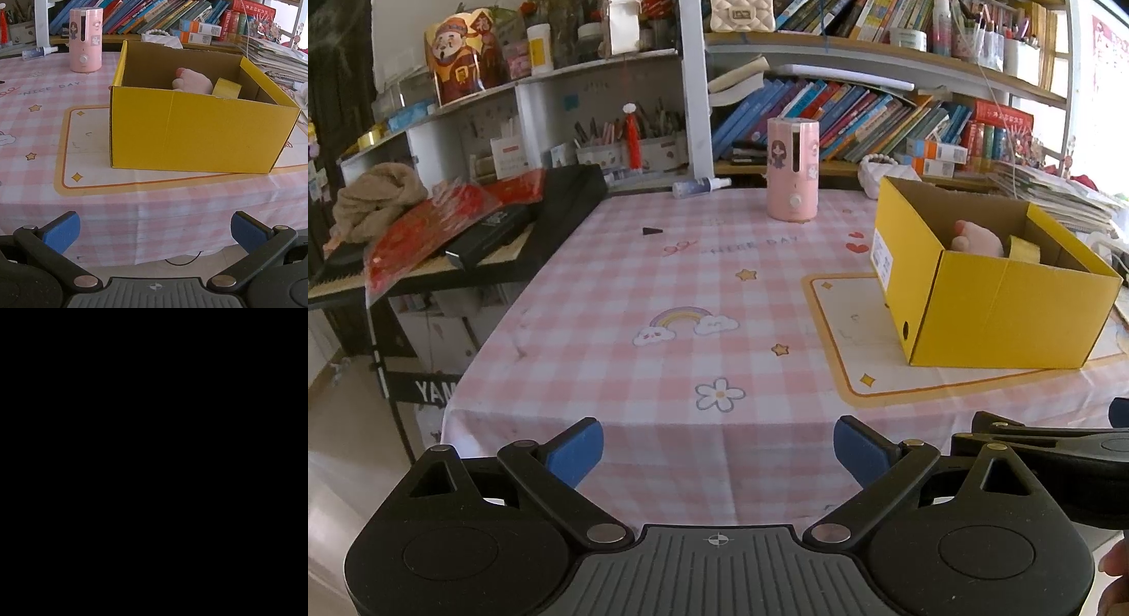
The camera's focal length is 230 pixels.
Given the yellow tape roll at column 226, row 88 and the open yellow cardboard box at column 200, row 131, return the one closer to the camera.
The open yellow cardboard box

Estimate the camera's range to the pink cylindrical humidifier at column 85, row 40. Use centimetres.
~49.4 cm

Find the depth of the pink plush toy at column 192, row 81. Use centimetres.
~39.2 cm

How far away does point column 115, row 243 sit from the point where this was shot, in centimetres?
~32.2 cm

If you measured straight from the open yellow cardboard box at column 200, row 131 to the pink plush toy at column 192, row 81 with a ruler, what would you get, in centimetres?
~15.2 cm

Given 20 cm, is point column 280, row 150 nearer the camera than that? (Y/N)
N

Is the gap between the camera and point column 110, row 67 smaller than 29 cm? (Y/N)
N

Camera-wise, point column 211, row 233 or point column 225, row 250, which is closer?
Point column 211, row 233

